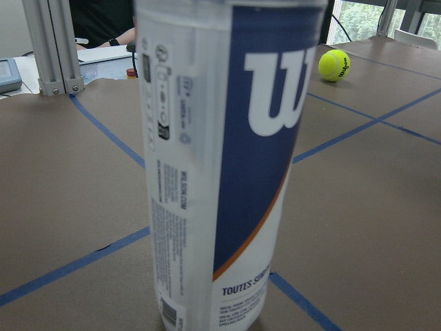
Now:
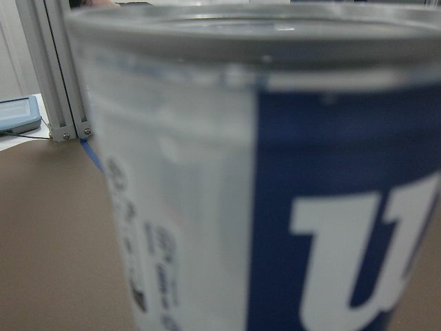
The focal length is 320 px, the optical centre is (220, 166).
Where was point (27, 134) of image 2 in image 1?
[9, 93]
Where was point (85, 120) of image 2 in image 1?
[74, 77]
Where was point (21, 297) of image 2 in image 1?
[33, 206]
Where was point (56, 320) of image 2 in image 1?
[64, 221]
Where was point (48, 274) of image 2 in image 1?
[53, 192]
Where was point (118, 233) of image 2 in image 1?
[110, 165]
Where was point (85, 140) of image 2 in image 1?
[74, 95]
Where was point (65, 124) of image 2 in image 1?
[55, 80]
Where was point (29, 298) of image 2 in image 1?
[39, 207]
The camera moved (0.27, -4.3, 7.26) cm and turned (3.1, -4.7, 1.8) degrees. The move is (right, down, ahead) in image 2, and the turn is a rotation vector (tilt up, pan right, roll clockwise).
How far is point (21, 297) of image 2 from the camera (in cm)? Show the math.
Match in image 1: (33, 206)
Lens distortion: small
Corrected for the turn = (33, 206) rotated by (-3.1, 4.7, -1.8) degrees = (67, 227)
Disparity in y = 227 − 297 = -70 px
Pixels from centre = 227 − 166 = 61 px
Depth = (focal length × move down − pixels from centre × move ahead) ÷ disparity = (320 × (-4.3) − 61 × 7.26) ÷ (-70) = (-1376 − 442.86) ÷ (-70) = -1818.86 ÷ (-70) = 26.0 cm
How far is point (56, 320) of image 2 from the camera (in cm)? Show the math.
Match in image 1: (64, 221)
Lens distortion: small
Corrected for the turn = (64, 221) rotated by (-3.1, 4.7, -1.8) degrees = (96, 241)
Disparity in y = 241 − 320 = -79 px
Pixels from centre = 241 − 166 = 75 px
Depth = (focal length × move down − pixels from centre × move ahead) ÷ disparity = (320 × (-4.3) − 75 × 7.26) ÷ (-79) = (-1376 − 544.5) ÷ (-79) = -1920.5 ÷ (-79) = 24.3 cm
